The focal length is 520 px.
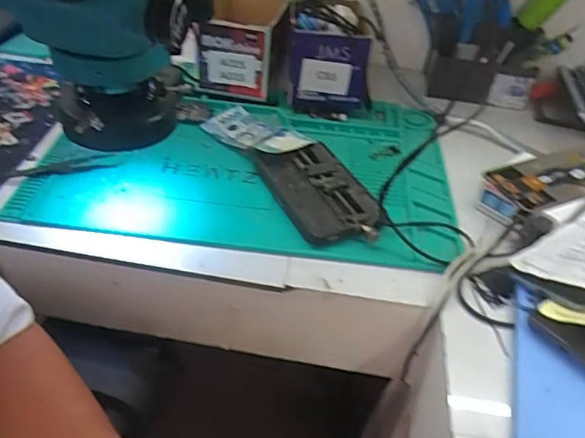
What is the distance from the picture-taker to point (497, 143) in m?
0.67

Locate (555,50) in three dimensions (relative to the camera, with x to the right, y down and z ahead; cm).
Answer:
(34.0, -21.8, 66.7)

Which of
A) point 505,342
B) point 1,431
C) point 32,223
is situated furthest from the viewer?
point 32,223

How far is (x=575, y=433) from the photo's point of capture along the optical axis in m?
0.37

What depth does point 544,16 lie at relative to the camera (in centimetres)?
69.2

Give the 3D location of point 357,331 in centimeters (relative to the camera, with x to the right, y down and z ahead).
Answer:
(6.0, 10.6, 48.3)

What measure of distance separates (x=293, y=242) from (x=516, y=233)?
21.9cm

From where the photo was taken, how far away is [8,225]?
490 millimetres

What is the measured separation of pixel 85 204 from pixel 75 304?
0.336 feet

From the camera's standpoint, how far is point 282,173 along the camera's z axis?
21.84 inches

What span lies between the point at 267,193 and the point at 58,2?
277 mm

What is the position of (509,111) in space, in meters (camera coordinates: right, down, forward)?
(0.306, -0.153, 0.730)

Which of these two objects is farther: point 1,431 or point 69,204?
point 69,204

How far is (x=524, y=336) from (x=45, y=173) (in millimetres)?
488

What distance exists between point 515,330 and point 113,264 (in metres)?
0.36

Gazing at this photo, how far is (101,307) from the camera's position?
1.706ft

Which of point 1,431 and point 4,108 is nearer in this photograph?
point 1,431

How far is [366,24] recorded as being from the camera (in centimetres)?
65.0

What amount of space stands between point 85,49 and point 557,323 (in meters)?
0.41

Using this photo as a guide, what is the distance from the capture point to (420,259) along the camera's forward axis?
0.48m

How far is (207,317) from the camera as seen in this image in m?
0.51

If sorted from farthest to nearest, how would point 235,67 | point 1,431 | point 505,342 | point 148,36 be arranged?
point 235,67 > point 505,342 > point 1,431 > point 148,36

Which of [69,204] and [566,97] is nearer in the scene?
[69,204]
